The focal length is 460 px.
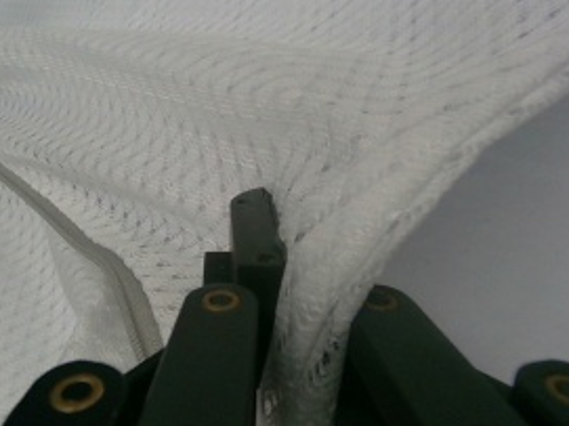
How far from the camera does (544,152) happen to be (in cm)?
12.2

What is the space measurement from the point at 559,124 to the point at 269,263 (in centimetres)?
8.9

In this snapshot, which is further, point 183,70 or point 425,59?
point 183,70

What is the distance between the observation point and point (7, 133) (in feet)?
0.648

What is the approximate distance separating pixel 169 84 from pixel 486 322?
0.126 metres

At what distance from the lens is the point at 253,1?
0.565ft

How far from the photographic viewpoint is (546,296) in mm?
112

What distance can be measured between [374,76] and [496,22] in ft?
0.097

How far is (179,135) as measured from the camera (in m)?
0.157

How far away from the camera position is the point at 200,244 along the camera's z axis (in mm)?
132

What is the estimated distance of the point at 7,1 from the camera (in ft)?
0.835

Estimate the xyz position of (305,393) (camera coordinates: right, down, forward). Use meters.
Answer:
(0.003, 0.029, 0.075)

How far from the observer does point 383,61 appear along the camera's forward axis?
12.6 centimetres

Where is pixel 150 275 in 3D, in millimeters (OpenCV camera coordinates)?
(-41, 19, 137)

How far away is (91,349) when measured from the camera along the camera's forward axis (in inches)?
5.43

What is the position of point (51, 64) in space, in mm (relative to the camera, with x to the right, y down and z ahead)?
(-106, -68, 195)

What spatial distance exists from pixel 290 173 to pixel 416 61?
4.3 centimetres

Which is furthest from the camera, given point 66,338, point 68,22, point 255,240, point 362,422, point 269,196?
point 68,22

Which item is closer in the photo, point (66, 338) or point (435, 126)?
point (435, 126)

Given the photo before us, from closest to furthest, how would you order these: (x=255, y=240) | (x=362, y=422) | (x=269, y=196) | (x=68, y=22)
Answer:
(x=362, y=422)
(x=255, y=240)
(x=269, y=196)
(x=68, y=22)

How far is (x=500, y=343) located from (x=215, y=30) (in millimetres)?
141

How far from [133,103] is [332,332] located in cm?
13.3

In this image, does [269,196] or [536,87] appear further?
[269,196]
